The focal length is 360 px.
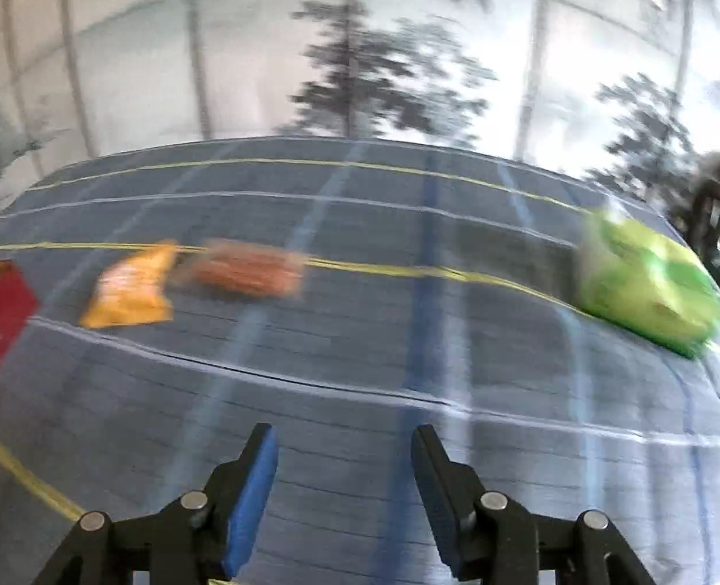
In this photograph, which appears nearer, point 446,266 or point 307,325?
point 307,325

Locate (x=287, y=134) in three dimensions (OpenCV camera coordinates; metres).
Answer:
(-0.212, -0.482, 0.986)

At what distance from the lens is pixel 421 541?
11.9 centimetres

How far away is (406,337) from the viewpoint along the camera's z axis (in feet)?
0.687

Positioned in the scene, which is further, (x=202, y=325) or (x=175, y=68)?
(x=175, y=68)

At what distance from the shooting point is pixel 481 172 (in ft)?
1.460

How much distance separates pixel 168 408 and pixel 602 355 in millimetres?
266

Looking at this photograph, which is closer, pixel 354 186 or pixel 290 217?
pixel 290 217

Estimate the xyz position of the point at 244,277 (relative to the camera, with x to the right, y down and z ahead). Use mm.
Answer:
(-77, -11, 230)

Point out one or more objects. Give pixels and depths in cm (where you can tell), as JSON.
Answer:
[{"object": "tablecloth", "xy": [408, 378], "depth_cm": 18.6}, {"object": "orange packet", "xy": [132, 288], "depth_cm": 20.5}, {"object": "painted folding screen", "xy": [350, 54], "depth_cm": 79.7}, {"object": "green bag", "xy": [648, 288]}]

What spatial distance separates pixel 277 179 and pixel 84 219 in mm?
260

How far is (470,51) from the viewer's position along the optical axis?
76.7cm

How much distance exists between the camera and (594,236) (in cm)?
24.2

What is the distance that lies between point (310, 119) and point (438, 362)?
944 millimetres

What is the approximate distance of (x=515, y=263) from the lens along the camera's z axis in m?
0.279

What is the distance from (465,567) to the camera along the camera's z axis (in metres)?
0.058

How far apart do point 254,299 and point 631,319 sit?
278mm

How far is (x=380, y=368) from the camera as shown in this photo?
0.191 m
